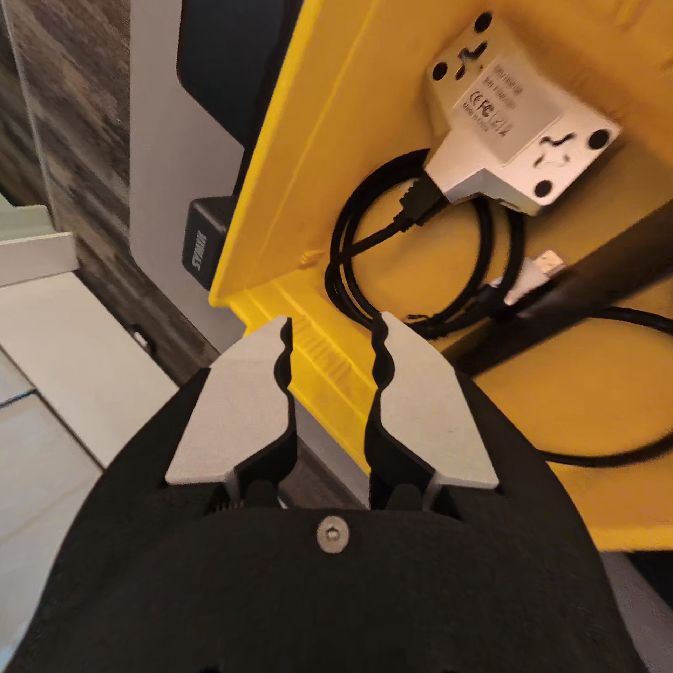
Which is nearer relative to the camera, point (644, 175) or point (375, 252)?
point (644, 175)

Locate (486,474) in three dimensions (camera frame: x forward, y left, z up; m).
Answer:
(0.063, -0.034, -0.031)

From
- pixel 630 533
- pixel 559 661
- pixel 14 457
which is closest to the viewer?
pixel 559 661

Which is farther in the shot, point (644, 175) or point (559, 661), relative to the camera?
point (644, 175)

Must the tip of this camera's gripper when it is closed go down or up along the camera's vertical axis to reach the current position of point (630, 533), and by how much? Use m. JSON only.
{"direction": "down", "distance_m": 0.124}

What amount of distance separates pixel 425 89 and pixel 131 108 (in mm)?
316

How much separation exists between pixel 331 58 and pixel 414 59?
0.056 meters

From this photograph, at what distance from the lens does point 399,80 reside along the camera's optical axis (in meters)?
0.142

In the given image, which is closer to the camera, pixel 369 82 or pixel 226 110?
pixel 369 82

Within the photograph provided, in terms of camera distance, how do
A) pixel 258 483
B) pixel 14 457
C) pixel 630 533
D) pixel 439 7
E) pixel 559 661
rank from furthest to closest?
pixel 14 457 > pixel 630 533 > pixel 439 7 > pixel 258 483 > pixel 559 661

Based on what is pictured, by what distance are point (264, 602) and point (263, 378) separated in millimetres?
55

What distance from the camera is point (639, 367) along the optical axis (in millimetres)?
165

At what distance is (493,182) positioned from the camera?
13.7 cm

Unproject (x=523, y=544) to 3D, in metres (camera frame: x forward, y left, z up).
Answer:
(0.052, -0.034, -0.038)

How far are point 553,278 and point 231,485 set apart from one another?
18.7cm

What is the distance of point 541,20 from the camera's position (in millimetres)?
116

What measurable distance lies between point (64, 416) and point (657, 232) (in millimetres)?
2878

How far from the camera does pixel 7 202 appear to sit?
265.0 centimetres

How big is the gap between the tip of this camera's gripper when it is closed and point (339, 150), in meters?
0.094

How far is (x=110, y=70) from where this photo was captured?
1.289m

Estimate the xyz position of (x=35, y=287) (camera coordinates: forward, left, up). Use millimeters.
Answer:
(2375, 2528, 408)

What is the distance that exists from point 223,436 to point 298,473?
7.333 feet

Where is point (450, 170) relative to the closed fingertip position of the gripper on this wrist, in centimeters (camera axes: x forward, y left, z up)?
(0.3, -6.0, 7.7)

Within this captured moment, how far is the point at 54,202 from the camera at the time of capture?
7.452ft

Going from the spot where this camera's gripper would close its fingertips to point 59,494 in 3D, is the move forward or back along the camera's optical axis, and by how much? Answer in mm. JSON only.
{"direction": "forward", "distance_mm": 1693}

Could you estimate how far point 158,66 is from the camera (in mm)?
255

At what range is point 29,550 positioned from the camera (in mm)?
1661
